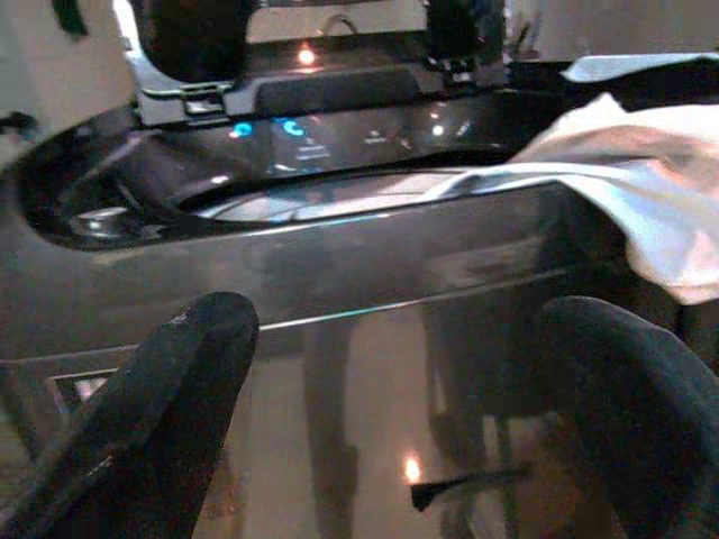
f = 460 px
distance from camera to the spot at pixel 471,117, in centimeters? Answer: The depth of the spot at pixel 471,117 is 65.7 cm.
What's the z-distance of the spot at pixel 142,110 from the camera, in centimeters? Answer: From where the picture was taken, the spot at pixel 142,110 is about 54.9 cm away.
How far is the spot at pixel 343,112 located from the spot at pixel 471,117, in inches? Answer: A string stretched from the spot at pixel 343,112 to the spot at pixel 471,117 would measure 7.3 in.
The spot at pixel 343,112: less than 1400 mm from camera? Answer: yes
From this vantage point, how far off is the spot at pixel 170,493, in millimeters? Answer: The distance between the lens and the spot at pixel 170,493 is 65 mm.
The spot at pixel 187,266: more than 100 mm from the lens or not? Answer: yes
